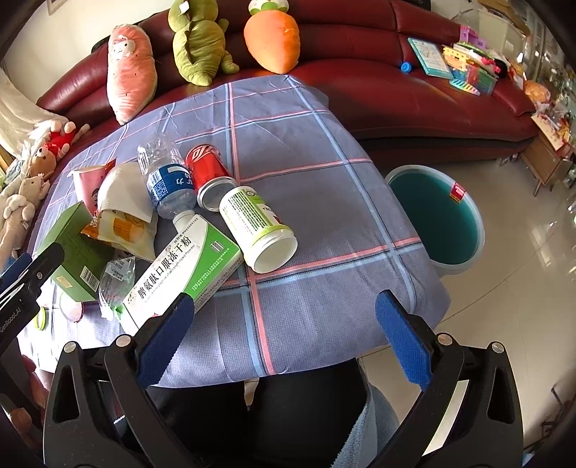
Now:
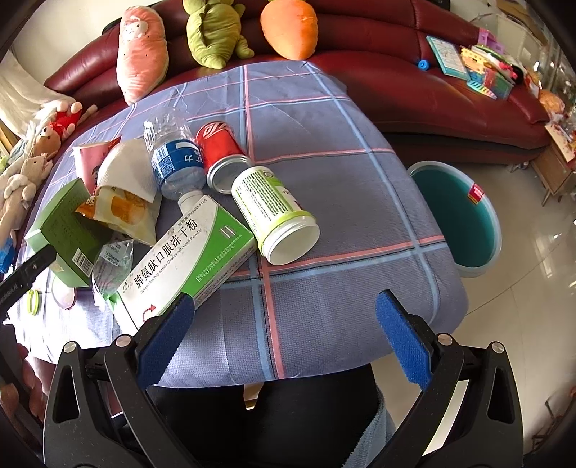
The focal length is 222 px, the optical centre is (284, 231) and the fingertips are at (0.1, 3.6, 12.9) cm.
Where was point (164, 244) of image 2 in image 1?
[163, 259]
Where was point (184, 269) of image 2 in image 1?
[181, 280]
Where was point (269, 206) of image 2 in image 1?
[251, 222]
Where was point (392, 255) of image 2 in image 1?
[367, 259]
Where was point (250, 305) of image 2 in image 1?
[240, 309]
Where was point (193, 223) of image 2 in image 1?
[187, 240]
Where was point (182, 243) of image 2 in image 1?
[178, 257]
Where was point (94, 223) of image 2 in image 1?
[98, 242]
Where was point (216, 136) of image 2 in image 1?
[203, 160]
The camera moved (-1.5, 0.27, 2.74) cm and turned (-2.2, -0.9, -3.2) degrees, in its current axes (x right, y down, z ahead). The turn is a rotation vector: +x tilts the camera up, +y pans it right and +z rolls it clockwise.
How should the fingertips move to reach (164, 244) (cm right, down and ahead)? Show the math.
Same point in image 1: (163, 259)
Lens distortion: too large to triangulate
Depth by eye ≈ 19.1 cm
Right of the camera ≈ -11.6 cm
Down from the camera ≈ 1.2 cm
From the fingertips = (right, down, depth) − fingertips = (-11.6, 1.2, 19.1) − (0.1, 3.6, 12.9) = (-11.7, -2.4, 6.2) cm
Between the fingers? no
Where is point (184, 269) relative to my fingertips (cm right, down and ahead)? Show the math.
Same point in image 1: (181, 280)
Lens distortion: small
Corrected for the turn = (181, 280) rotated by (2.2, 0.9, 3.2) degrees = (184, 265)
Shift in y = 265 − 269 = -4 px, too small to triangulate
Depth by eye ≈ 17.9 cm
Right of the camera ≈ -8.8 cm
Down from the camera ≈ 3.3 cm
From the fingertips = (right, down, depth) − fingertips = (-8.8, 3.3, 17.9) − (0.1, 3.6, 12.9) = (-8.9, -0.3, 5.0) cm
Between the fingers? no
